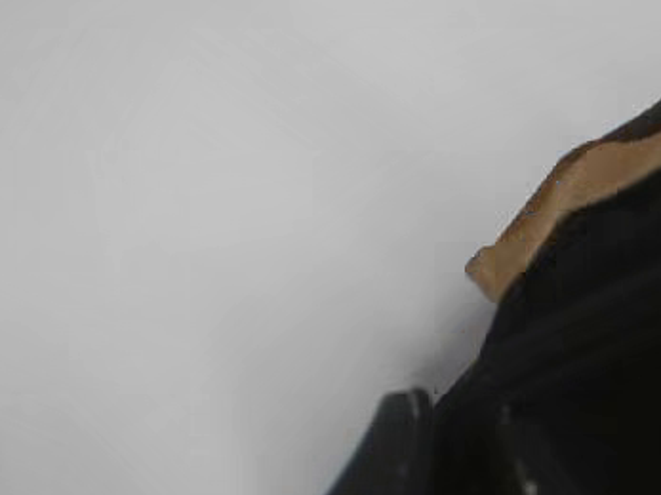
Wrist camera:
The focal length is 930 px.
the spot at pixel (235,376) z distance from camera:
34.2cm.
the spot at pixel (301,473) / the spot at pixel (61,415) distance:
8.4cm.
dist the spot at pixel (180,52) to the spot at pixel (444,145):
13.1cm.
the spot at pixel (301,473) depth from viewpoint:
32.1cm.
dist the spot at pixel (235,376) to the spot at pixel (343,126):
13.1cm.
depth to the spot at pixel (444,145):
40.9cm.
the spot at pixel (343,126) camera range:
41.7cm.
